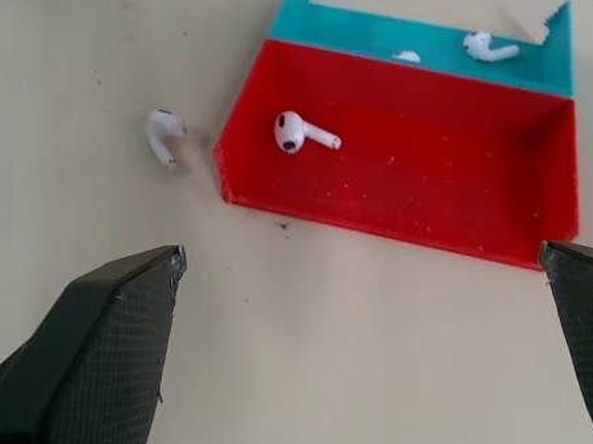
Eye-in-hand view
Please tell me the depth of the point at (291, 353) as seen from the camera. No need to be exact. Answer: 21 centimetres
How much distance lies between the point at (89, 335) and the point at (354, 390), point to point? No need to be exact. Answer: 15 centimetres
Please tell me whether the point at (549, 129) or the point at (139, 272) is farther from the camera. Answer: the point at (549, 129)
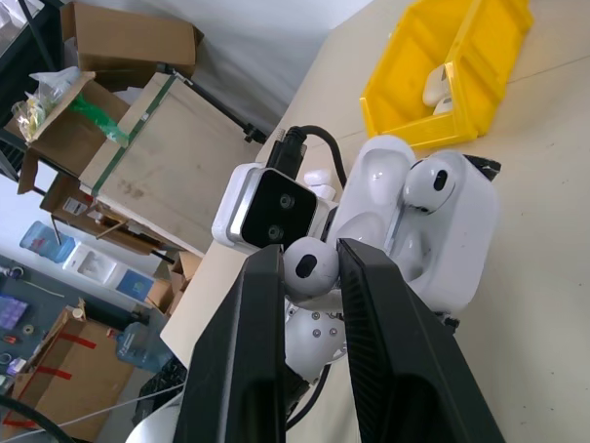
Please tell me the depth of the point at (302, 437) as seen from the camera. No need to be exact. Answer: 33 centimetres
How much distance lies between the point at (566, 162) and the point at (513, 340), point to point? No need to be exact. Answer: 13 centimetres
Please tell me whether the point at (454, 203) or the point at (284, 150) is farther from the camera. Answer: the point at (284, 150)
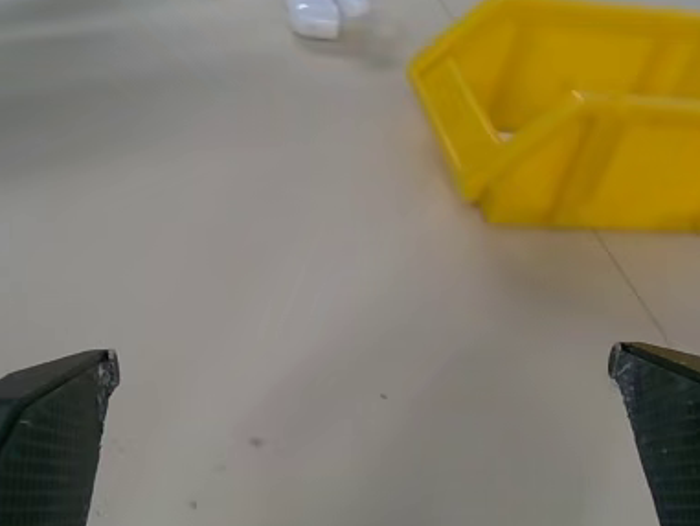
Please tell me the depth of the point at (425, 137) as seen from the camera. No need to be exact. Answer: 43 centimetres
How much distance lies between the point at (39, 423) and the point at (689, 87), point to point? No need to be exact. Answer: 46 centimetres
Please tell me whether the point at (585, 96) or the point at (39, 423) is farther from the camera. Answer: the point at (585, 96)
